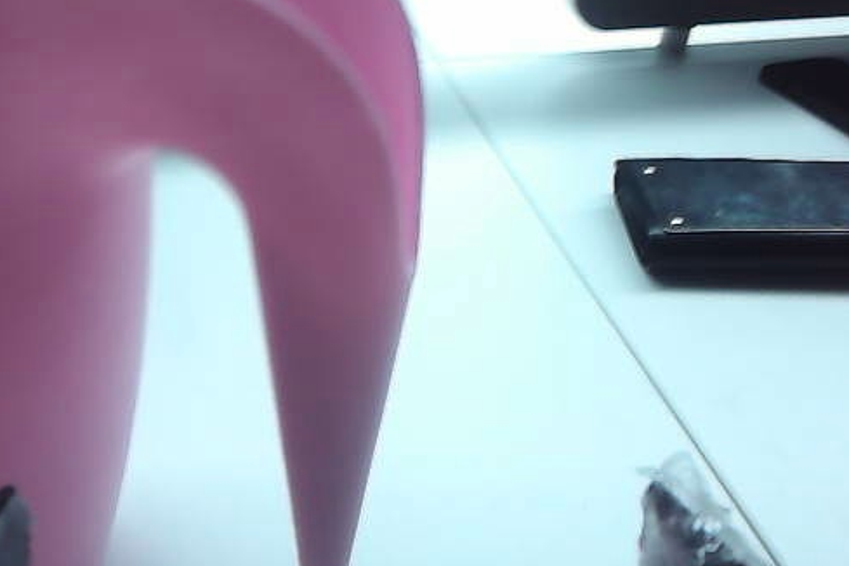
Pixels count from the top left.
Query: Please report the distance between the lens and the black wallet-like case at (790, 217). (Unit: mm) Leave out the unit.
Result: 396
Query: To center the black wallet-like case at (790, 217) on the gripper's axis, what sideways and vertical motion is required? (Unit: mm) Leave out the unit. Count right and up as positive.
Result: [194, -138]
